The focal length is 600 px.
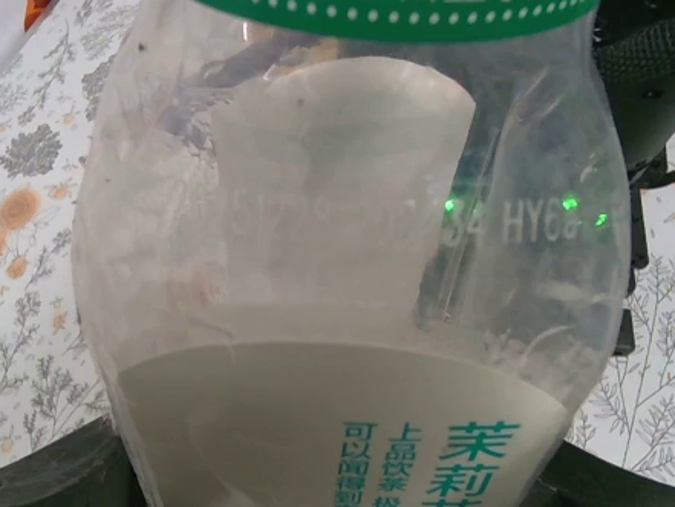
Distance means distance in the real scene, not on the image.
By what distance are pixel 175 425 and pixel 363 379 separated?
0.024m

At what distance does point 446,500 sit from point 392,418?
0.059 ft

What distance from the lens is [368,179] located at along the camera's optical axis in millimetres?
58

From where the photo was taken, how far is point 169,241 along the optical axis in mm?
63

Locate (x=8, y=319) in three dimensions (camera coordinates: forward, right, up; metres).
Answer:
(0.460, -0.262, -0.052)

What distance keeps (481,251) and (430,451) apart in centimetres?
2.4

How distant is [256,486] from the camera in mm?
73

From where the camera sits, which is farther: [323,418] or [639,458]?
[639,458]

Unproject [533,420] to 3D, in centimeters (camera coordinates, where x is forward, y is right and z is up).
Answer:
(6.9, 2.3, -1.9)

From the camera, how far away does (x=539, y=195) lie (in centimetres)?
6.2

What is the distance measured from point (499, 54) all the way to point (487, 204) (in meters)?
0.014

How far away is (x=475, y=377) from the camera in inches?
2.51

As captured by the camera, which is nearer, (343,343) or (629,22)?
(343,343)

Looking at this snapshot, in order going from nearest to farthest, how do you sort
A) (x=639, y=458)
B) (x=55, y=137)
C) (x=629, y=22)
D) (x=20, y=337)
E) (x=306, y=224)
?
(x=306, y=224) < (x=629, y=22) < (x=639, y=458) < (x=20, y=337) < (x=55, y=137)

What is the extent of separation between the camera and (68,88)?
564 mm

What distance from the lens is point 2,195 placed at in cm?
52.0

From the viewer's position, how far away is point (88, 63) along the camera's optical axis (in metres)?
0.573
